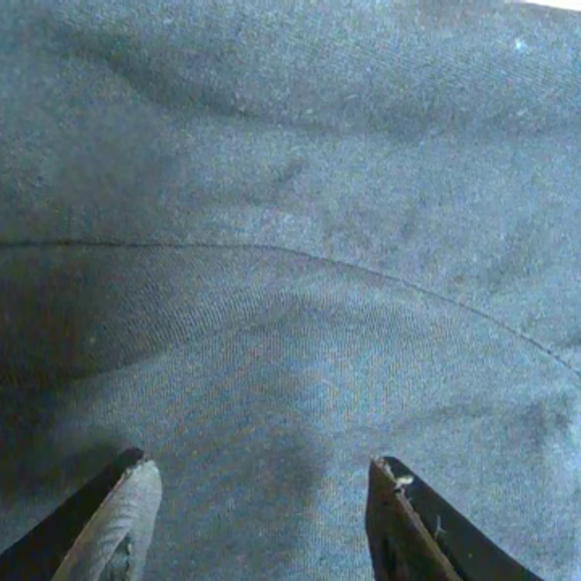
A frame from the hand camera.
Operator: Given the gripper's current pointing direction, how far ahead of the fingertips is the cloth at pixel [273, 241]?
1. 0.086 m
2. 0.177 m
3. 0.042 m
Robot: 3
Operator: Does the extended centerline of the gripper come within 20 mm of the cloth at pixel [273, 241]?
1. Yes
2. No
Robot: 2
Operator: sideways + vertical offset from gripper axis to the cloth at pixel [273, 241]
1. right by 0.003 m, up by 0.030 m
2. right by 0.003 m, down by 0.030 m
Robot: 1
